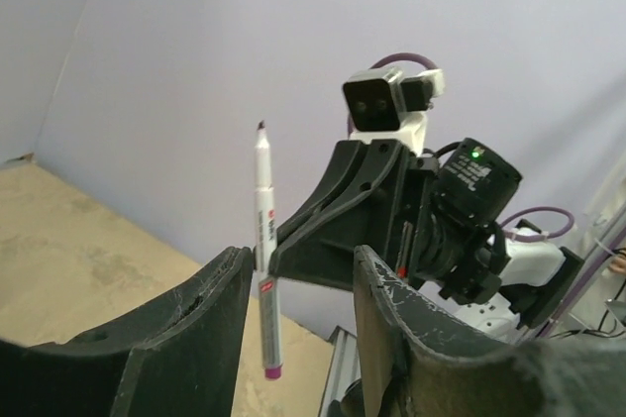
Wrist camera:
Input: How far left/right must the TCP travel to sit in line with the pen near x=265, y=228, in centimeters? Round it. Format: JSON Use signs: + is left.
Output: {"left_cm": 2}
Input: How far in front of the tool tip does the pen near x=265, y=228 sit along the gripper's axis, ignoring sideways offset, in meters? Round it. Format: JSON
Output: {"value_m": 0.04}
